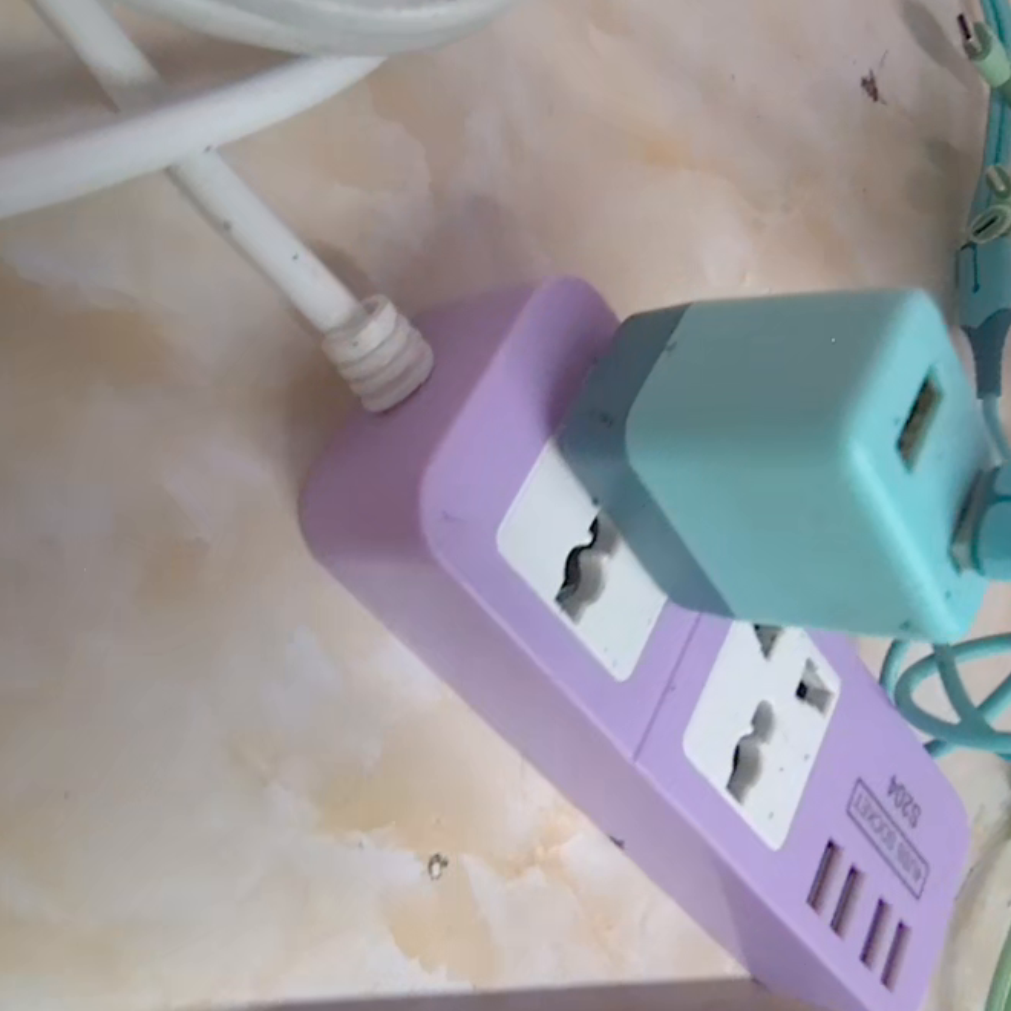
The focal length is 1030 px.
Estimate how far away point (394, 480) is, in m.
0.138
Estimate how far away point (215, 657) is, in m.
0.148
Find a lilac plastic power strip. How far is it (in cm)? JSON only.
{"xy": [829, 910], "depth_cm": 19.1}
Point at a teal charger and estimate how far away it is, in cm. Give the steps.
Pixel: (778, 438)
Endpoints: (562, 448), (985, 468)
Size in pixels = sqrt((985 - 562)**2 + (468 - 448)**2) = 423 px
Actual size ~ 5.4 cm
Depth = focal length * actual size / size in pixels = 1030 * 5.4 / 423 = 13.1 cm
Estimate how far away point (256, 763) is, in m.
0.152
